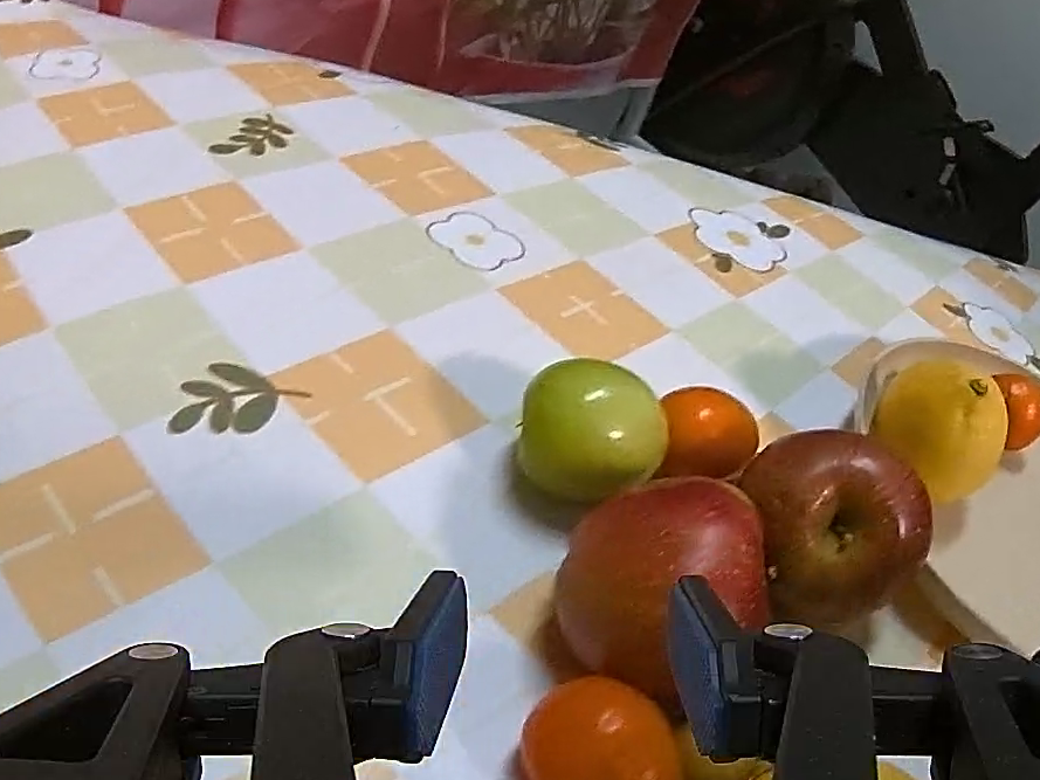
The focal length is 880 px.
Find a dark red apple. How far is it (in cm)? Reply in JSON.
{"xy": [842, 512], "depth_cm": 25.4}
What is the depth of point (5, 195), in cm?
30.2
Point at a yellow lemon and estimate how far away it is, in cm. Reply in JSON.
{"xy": [939, 416], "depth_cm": 30.0}
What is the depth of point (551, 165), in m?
0.453
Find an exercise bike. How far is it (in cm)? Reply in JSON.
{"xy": [764, 80], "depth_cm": 135.8}
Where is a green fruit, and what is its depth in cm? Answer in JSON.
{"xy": [594, 433], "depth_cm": 26.3}
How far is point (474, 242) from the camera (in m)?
0.379
